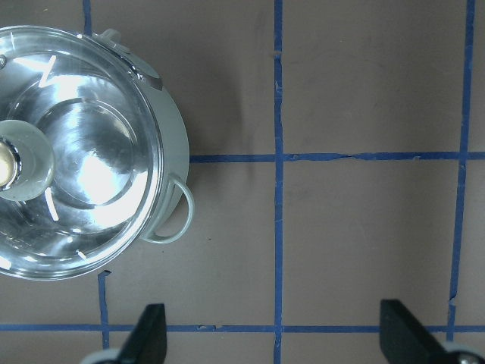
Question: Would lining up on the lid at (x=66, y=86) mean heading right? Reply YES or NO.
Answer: NO

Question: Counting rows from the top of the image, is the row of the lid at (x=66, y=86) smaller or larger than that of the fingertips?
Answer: Smaller.

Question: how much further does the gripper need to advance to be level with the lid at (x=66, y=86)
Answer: 0.24 m forward.

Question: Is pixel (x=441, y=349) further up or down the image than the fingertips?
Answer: Down.

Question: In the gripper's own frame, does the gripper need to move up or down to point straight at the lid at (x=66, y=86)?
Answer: Up.

